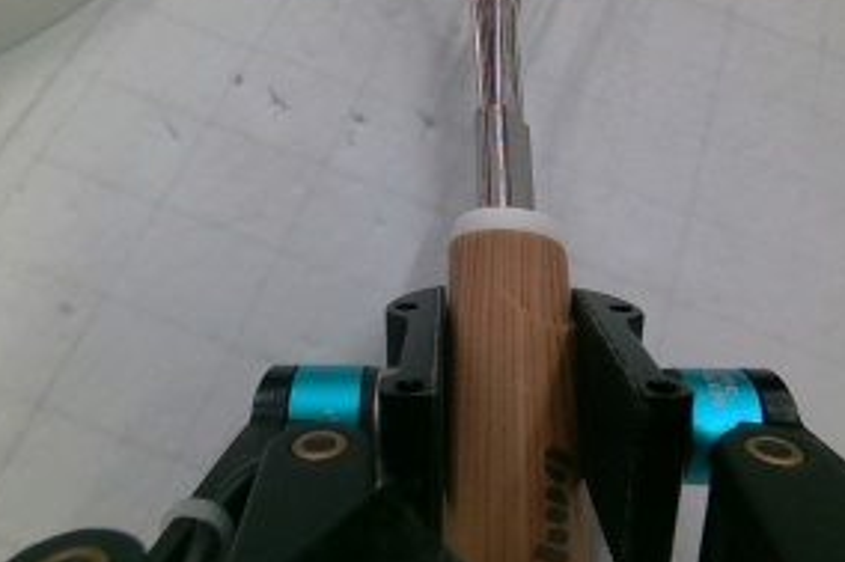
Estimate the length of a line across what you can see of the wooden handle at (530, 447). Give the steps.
Actual size ≈ 1.6 cm
Edges: (454, 452), (576, 445)
Size in the image = sqrt((576 - 454)^2 + (452 - 445)^2) = 122 px
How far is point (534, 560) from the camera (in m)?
0.08
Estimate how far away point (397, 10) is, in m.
0.14
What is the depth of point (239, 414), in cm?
10.6
